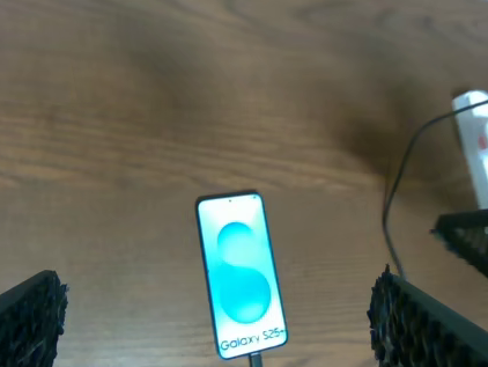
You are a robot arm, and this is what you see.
In the wrist view, how should the gripper be shifted to sit in line with the phone, in m? Digits only. Positive means right and down. 0.025, 0.222
gripper pushed 0.12 m where it points... still short of the phone? yep
